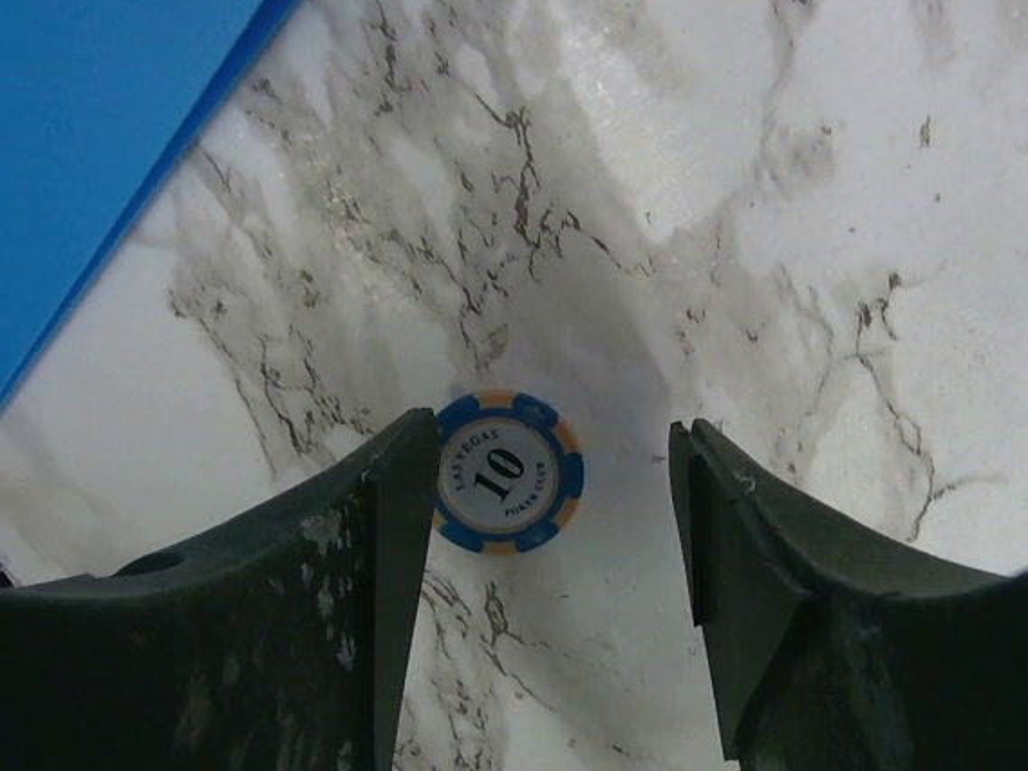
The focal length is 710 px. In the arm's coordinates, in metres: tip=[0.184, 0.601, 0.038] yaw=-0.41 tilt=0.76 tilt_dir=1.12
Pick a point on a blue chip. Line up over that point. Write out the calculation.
Blue chip: at (512, 472)
Where the gripper would land: (556, 419)
Offset right in the picture ≈ -0.010 m
Offset up in the picture ≈ -0.012 m
Picture right, in the arm's axes = (cos(yaw), sin(yaw)) = (cos(-0.41), sin(-0.41)) = (0.917, -0.399)
Picture up, in the arm's axes = (-sin(yaw), cos(yaw)) = (0.399, 0.917)
Move = offset right · picture right + offset up · picture up = -0.010 · (0.917, -0.399) + (-0.012) · (0.399, 0.917) = (-0.014, -0.007) m
Target = tip + move = (0.184, 0.601) + (-0.014, -0.007) = (0.170, 0.594) m
Distance to move = √((-0.014)² + (-0.007)²) = 0.016 m
Lined up before the move (within 0.02 m)? 0.016 < 0.02, so yes
